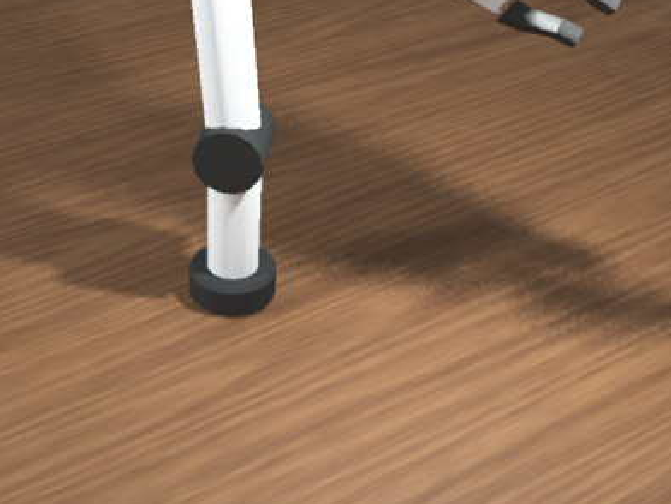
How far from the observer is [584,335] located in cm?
125.9

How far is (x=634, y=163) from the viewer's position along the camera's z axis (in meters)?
1.521

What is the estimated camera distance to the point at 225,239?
1.211 meters

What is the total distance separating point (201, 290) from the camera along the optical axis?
1.238 m

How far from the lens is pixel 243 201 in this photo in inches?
46.71

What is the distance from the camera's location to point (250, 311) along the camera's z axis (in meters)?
1.245

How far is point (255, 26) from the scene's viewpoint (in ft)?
5.779
